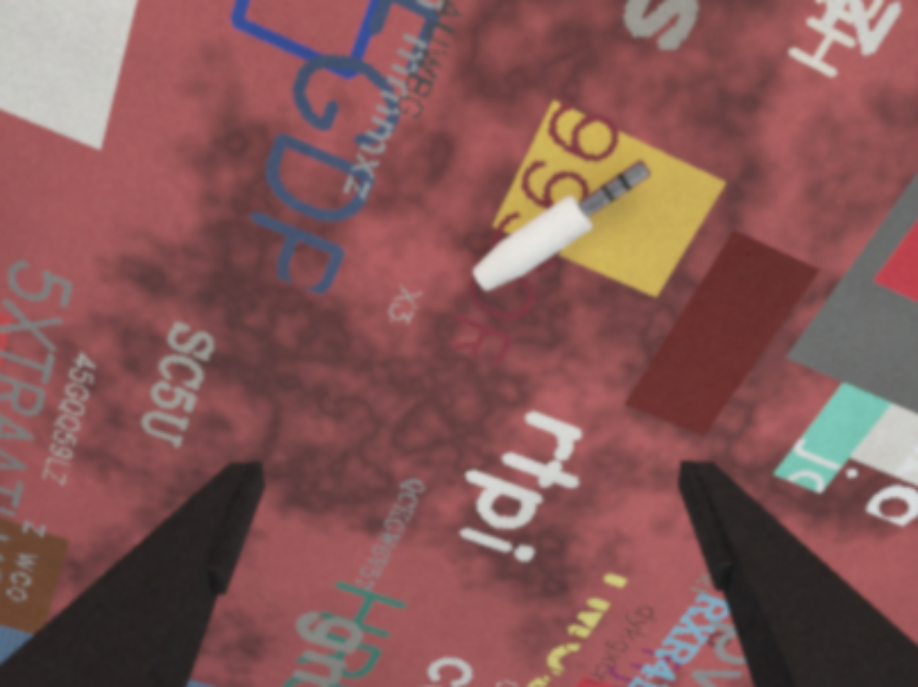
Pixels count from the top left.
Of the plug and pixel column 728, row 352, the manipulator's fingertips sit nearer to the plug.
To center on pixel column 309, row 350, the arm must translate left.
Pixel column 298, row 440 lies ahead of the gripper tips, along the gripper axis, by 1.7 inches.
Along the tool axis, pixel column 309, row 350 sits beyond the tool tip by 1.7 inches.
Measured against the claw, pixel column 298, row 440 lies left.
